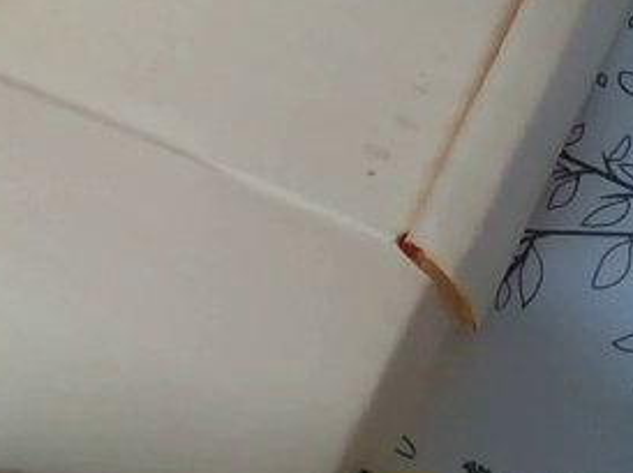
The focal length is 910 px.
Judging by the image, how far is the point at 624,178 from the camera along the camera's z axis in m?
0.12

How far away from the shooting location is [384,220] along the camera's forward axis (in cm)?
9.1

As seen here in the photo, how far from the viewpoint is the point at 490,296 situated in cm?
11.5

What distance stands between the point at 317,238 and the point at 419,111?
16 mm

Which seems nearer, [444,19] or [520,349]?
[444,19]

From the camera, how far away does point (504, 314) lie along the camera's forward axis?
0.399ft

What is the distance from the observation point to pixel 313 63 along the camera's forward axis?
94 mm

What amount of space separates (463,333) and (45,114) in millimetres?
61

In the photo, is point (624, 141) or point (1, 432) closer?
point (1, 432)

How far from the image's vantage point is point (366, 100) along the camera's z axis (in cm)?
9.2

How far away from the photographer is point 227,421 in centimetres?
8.9

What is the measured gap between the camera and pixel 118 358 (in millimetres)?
92

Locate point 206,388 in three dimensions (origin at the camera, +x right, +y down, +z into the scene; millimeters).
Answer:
(-11, 15, 90)

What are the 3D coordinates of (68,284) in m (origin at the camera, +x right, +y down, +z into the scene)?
(-0.026, 0.005, 0.093)

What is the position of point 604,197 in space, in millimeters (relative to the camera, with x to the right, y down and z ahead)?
(36, -5, 122)

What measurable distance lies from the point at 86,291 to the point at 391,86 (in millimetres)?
38

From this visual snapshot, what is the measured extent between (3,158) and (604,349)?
0.08 metres

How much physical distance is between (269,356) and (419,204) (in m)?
0.02

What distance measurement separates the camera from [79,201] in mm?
94

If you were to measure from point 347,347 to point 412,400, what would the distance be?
26mm
